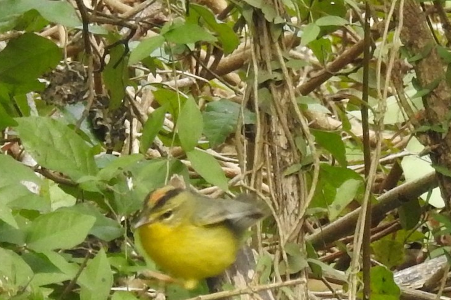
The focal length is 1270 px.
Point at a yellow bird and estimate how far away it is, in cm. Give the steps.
Position in the image: (193, 231)
Opposite edges: (141, 234), (266, 213)
Span in pixels = √((266 - 141)² + (234 - 213)²) = 127 px
True span ≈ 12.8 cm
Depth = focal length · true span / span in pixels = 1270 · 12.8 / 127 = 128.0 cm
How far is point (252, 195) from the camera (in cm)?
127.4
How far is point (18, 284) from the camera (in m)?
0.971
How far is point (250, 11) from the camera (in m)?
1.215
